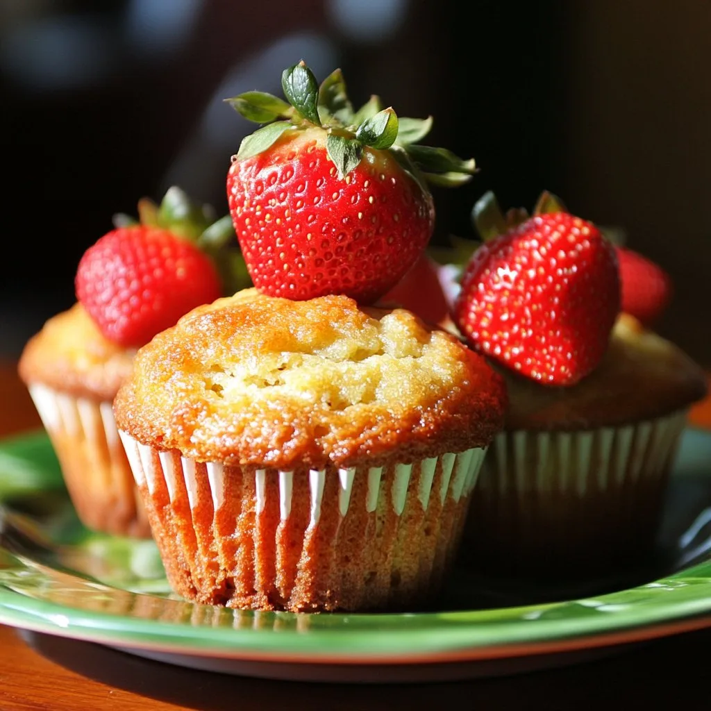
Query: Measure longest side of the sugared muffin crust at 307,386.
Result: The longest measurement of the sugared muffin crust at 307,386 is around 7cm.
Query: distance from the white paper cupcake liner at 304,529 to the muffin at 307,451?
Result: distance from the white paper cupcake liner at 304,529 to the muffin at 307,451 is roughly 2cm
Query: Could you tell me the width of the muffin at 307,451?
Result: For the muffin at 307,451, the width is 7cm.
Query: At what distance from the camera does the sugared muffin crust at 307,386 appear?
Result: Measured from the camera, the sugared muffin crust at 307,386 is 26cm away.
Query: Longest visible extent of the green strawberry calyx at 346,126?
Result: The longest measurement of the green strawberry calyx at 346,126 is around 5cm.
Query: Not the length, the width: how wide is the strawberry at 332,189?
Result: Measured across, the strawberry at 332,189 comes to 4cm.
